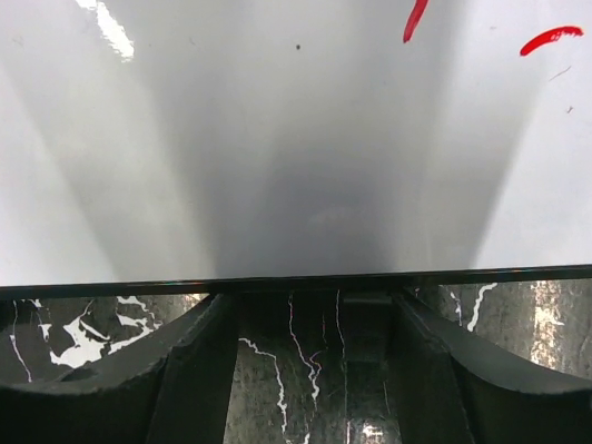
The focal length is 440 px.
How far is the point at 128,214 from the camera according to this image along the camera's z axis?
13.0 centimetres

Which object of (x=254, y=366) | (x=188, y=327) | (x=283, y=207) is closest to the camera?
(x=188, y=327)

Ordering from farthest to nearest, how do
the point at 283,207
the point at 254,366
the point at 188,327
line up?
the point at 254,366, the point at 283,207, the point at 188,327

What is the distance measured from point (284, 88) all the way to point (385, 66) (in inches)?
1.03

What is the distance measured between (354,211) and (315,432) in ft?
0.289

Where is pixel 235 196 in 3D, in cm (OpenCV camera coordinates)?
(-1.7, -0.7, 12.6)

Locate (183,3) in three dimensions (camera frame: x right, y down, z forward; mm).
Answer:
(-28, -54, 109)

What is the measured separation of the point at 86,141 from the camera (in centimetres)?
12.3

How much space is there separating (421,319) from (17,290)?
0.411 feet

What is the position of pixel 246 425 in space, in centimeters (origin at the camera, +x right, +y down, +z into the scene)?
(-1.8, 7.6, 16.0)

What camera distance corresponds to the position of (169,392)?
8.0 cm

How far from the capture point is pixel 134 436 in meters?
0.065

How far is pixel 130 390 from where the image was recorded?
2.58 inches

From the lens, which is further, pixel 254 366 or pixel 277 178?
pixel 254 366

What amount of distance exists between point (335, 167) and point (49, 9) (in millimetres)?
82

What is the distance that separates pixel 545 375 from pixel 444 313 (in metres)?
0.081

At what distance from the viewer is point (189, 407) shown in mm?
93

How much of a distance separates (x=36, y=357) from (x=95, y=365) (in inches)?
3.99

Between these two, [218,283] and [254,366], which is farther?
[254,366]

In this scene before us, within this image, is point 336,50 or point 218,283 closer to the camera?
point 336,50

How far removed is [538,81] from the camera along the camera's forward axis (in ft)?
0.353

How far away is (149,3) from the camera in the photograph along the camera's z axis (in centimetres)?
11.0

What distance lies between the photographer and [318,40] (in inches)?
4.30
